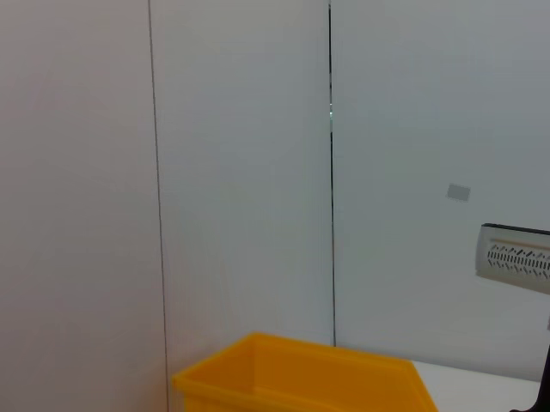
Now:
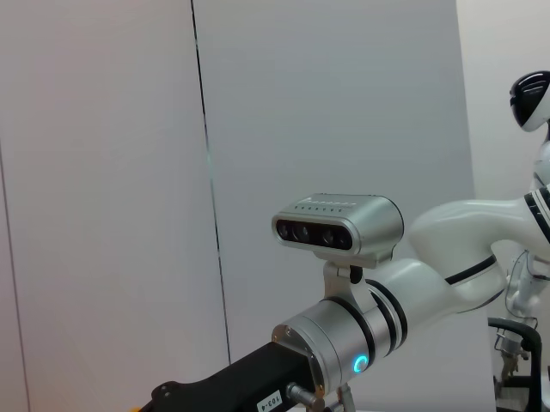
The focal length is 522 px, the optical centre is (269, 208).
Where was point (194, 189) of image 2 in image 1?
[315, 134]
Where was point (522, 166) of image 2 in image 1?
out of view
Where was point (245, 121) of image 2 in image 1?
[372, 67]
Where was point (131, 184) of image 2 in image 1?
[259, 124]
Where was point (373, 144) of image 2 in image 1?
[512, 98]
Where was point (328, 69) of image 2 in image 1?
[470, 15]
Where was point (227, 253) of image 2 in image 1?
[340, 201]
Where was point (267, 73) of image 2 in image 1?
[402, 17]
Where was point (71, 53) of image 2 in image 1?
out of view
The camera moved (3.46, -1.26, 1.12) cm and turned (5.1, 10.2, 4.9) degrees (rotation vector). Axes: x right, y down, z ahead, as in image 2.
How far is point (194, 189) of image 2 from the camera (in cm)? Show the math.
Same point in image 1: (315, 134)
Lens distortion: small
With the camera's turn undone = (315, 134) rotated by (-5.1, -10.2, -4.9) degrees = (217, 181)
Shift in x = 217 - 194 = 23 px
Pixels from centre = 217 - 269 = -52 px
Depth = (focal length × move right - pixels from centre × move ahead) / shift = (522 × 3.46 - (-52) × 1.12) / 23 = (1806.12 - (-58.24)) / 23 = 1864.36 / 23 = 81.1 cm
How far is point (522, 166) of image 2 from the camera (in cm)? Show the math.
Same point in image 1: out of view, so can't triangulate
Estimated depth ≈ 236.6 cm
